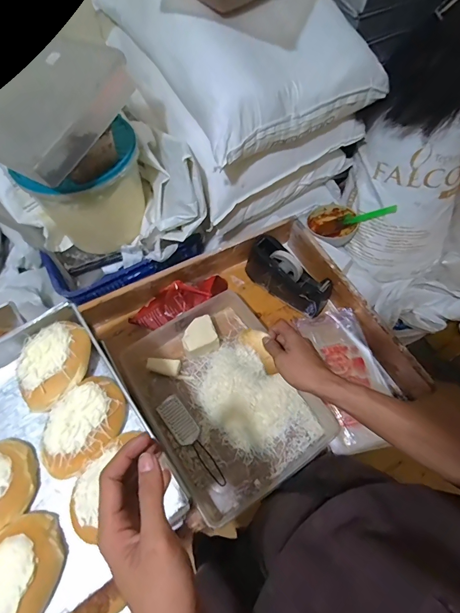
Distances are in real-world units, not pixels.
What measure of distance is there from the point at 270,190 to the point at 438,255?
0.570m

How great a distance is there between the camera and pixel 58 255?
96.7 cm

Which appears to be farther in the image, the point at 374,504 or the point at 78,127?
the point at 78,127

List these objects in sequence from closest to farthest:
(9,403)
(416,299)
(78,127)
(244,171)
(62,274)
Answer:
(9,403) < (78,127) < (244,171) < (62,274) < (416,299)

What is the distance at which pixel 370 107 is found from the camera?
83.2cm

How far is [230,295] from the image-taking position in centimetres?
76.4

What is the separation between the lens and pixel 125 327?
0.792 metres

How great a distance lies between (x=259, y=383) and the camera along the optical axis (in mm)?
733

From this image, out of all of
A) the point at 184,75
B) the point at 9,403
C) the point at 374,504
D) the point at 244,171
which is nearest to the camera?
the point at 374,504

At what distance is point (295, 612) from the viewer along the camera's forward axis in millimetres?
320

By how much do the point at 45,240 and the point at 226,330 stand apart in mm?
554

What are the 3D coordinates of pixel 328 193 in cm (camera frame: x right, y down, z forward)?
(30.7, -35.2, 107.0)

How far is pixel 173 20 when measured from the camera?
0.664 m

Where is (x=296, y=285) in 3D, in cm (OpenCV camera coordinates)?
(14.6, -4.6, 76.2)

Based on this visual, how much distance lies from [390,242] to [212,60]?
67.4 cm

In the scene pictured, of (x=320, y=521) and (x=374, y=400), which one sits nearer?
(x=320, y=521)

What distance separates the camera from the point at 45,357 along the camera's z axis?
0.483m

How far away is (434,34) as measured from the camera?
77.9 centimetres

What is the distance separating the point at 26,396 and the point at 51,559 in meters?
0.201

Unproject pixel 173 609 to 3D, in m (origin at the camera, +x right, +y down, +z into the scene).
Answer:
(-0.039, 0.207, 0.244)

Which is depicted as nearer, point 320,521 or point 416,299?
point 320,521

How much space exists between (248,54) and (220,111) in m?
0.127

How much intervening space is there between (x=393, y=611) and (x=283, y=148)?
78.5cm
